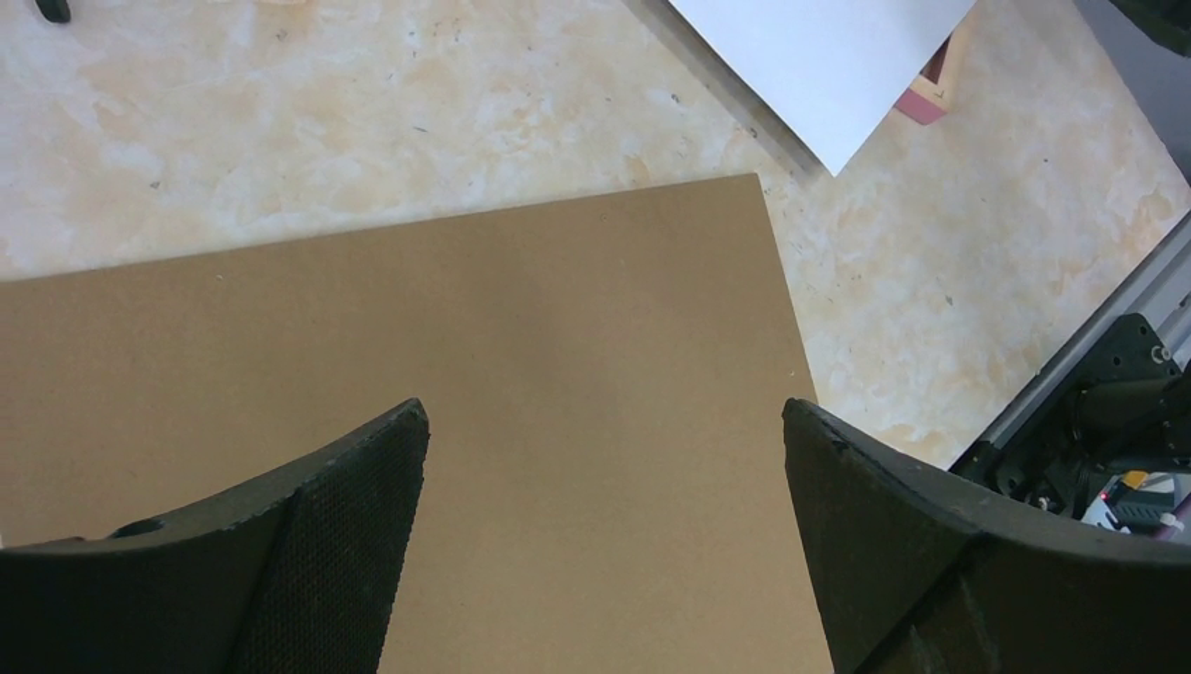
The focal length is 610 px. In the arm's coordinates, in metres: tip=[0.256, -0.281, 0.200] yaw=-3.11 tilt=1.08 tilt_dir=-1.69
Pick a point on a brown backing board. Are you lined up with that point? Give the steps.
Brown backing board: at (580, 326)
Going straight down, the gripper lands at: (510, 435)
Error right in the picture ≈ 0.037 m
Error up in the picture ≈ 0.061 m
Picture right, in the arm's axes = (cos(yaw), sin(yaw)) = (cos(-3.11), sin(-3.11)) = (-1.000, -0.032)
Picture up, in the arm's axes = (-sin(yaw), cos(yaw)) = (0.032, -1.000)
Move = error right * picture right + error up * picture up = 0.037 * (-1.000, -0.032) + 0.061 * (0.032, -1.000) = (-0.035, -0.062) m
Target = tip + move = (0.256, -0.281) + (-0.035, -0.062) = (0.221, -0.343) m
Length of the move = sqrt((-0.035)^2 + (-0.062)^2) = 0.071 m
Lined up (within 0.02 m)? 0.071 >= 0.02, so no
